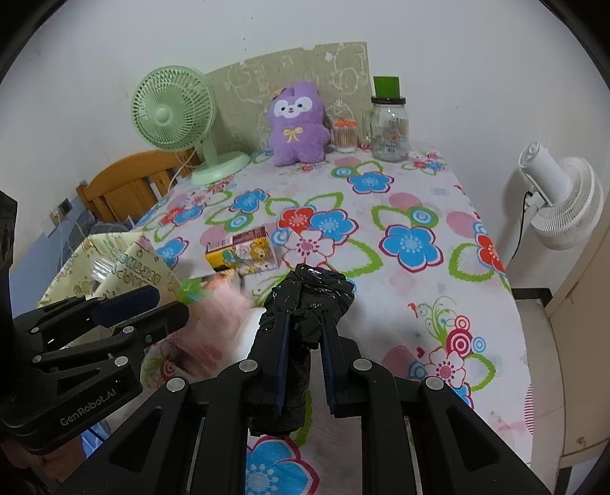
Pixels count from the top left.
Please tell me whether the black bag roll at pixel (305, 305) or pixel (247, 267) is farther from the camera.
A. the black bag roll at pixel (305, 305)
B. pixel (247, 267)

B. pixel (247, 267)

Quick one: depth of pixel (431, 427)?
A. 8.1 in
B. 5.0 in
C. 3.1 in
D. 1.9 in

D. 1.9 in

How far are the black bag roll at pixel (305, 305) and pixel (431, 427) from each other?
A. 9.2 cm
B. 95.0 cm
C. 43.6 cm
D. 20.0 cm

A. 9.2 cm

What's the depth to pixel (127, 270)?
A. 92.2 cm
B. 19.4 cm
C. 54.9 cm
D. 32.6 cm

B. 19.4 cm

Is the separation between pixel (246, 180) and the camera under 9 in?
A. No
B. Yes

A. No

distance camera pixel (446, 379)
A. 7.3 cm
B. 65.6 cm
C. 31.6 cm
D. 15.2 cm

D. 15.2 cm

